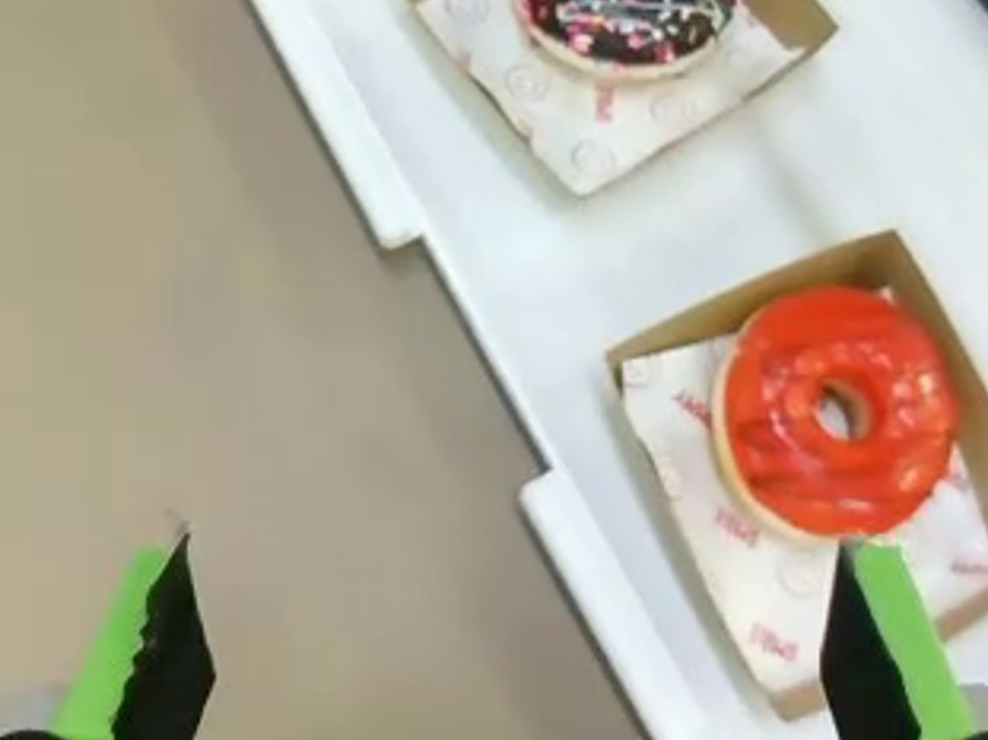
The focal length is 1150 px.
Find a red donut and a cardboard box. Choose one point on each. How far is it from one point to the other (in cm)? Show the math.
Red donut: pixel (818, 347), depth ≈ 39.4 cm
Cardboard box: pixel (875, 262), depth ≈ 42.5 cm
Gap across the image ≈ 4.4 cm
Depth gap = 42.5 - 39.4 = 3.1 cm
Distance = √(gap across the image² + depth gap²) = √(4.4² + 3.1²) = 5.4 cm
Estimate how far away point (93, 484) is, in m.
0.396
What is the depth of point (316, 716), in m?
0.375
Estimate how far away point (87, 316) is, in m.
0.418
